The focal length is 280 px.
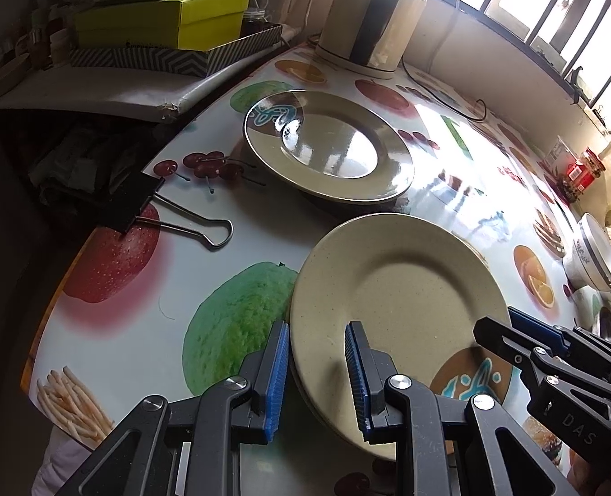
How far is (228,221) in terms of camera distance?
17.1cm

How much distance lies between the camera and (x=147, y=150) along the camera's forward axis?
1.509ft

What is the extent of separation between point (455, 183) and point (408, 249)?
158 mm

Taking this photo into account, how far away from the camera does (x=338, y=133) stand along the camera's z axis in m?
0.236

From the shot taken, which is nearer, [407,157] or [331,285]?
[331,285]

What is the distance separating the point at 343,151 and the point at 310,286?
5.52 inches

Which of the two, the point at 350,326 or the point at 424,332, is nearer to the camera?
the point at 350,326

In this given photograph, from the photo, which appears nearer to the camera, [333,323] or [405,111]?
[333,323]

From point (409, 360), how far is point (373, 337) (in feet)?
0.081

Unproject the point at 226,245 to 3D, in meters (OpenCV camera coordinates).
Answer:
(-0.048, -0.001, 0.163)

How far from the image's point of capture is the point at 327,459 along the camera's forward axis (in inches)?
4.31

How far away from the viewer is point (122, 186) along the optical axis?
0.545 ft

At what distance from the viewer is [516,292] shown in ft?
0.658

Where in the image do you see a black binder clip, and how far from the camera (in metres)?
(167, 209), 0.166 metres

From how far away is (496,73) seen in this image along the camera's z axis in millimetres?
453

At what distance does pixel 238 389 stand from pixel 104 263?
12.6 cm

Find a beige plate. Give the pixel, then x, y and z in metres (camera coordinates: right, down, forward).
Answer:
[397,291], at (0.052, 0.024, 0.150)

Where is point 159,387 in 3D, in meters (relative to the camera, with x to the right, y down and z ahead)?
(-0.073, 0.068, 0.112)

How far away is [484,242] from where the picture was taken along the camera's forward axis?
0.731ft
